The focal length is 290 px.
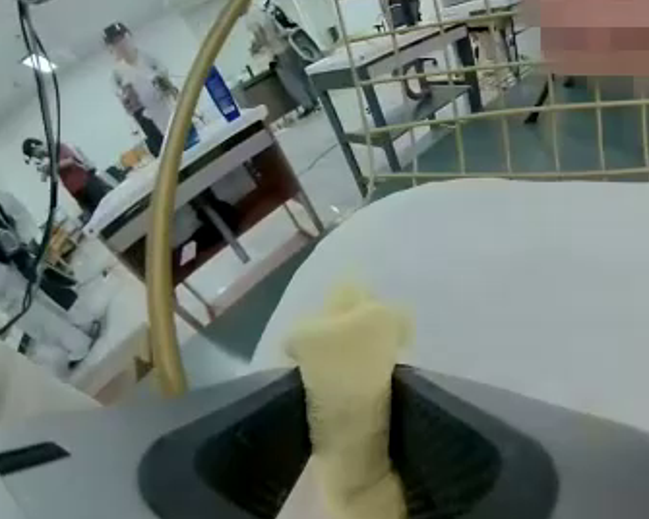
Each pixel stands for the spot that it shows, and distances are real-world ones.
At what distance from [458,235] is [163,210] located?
0.173 metres

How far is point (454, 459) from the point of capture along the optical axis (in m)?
0.073

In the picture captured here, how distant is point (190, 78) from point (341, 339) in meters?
0.180

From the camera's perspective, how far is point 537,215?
16.1 cm

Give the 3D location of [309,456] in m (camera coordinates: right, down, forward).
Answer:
(-0.008, 0.081, 0.111)

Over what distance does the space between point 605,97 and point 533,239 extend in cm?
152.0

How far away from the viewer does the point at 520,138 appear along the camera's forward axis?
3.126ft

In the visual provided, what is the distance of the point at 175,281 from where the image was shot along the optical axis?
984 mm

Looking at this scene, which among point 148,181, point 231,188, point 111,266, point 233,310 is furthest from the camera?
point 111,266

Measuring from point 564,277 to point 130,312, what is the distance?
2.387 metres

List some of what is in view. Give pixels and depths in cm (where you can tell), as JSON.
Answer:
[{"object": "white rounded chair seat", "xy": [646, 301]}, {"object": "pale yellow folded cloth", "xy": [351, 386], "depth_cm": 10.3}]

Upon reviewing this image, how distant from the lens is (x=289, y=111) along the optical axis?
340.5 centimetres

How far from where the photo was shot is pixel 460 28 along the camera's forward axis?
0.952 m

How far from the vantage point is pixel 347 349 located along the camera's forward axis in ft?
0.335

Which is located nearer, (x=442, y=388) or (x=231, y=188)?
(x=442, y=388)

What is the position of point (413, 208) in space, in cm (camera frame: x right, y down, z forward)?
(6.3, -3.5, 19.5)

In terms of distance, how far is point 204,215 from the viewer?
1.110 metres

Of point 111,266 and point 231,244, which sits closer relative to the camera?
point 231,244
